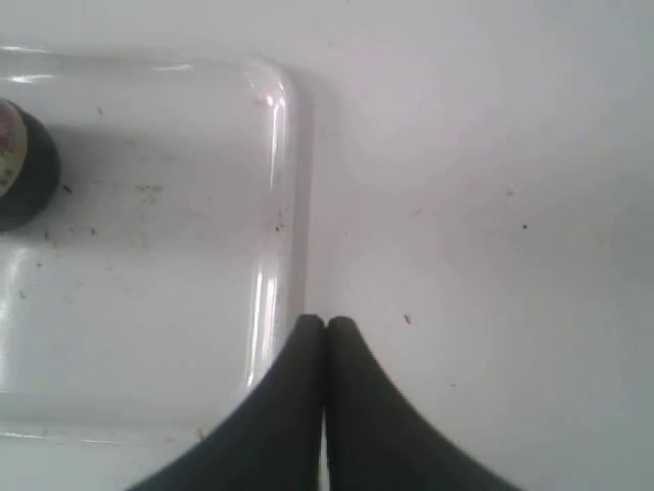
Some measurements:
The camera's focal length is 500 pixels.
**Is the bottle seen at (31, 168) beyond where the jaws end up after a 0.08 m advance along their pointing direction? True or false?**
true

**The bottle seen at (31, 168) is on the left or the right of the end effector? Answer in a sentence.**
To reach the bottle seen at (31, 168), the hand has to go left.

